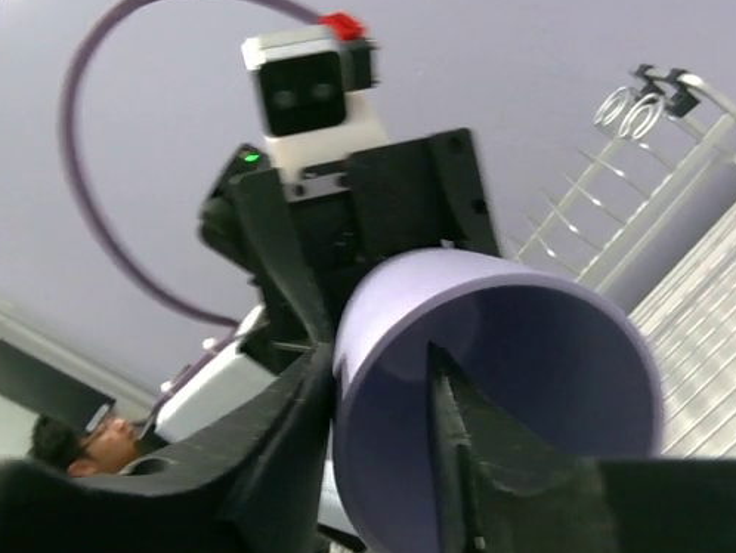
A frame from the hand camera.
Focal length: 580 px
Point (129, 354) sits 87.3 centimetres from the camera.
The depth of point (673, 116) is 47.1 centimetres.
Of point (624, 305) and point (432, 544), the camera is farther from point (624, 305).
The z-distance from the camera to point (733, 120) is 44.8 centimetres.
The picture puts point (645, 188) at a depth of 73.8 centimetres.
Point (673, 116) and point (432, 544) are 45.7 centimetres apart.
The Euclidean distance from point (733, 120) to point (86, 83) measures 71.0 centimetres.
